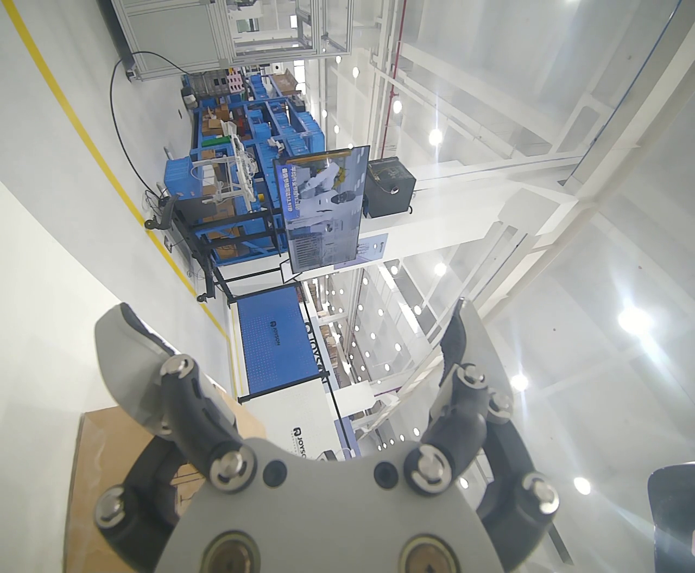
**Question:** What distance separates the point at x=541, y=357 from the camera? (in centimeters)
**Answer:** 452.8 centimeters

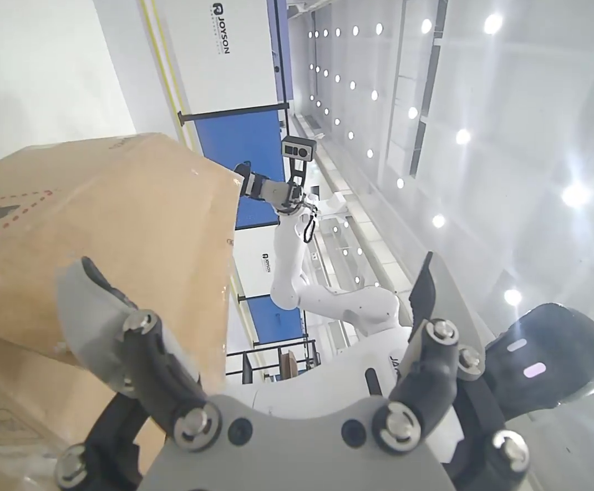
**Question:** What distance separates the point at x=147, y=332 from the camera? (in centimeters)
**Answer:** 7.3 centimeters

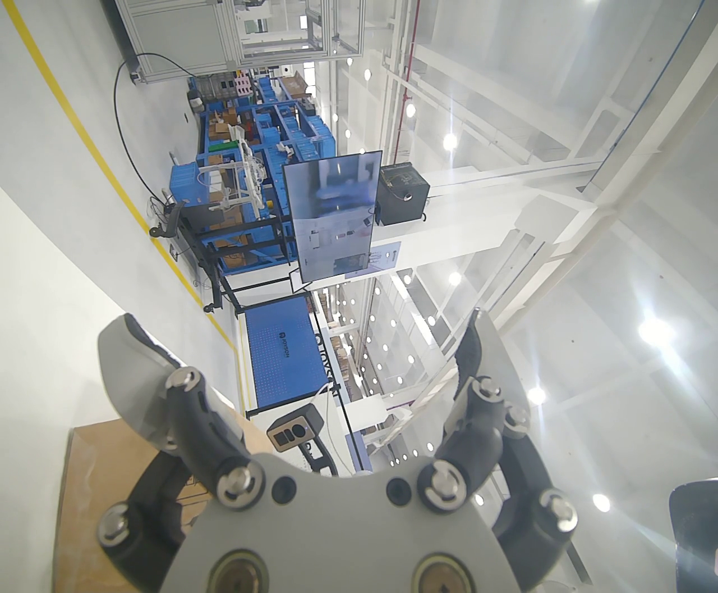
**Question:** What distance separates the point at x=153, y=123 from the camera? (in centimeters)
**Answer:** 238.3 centimeters

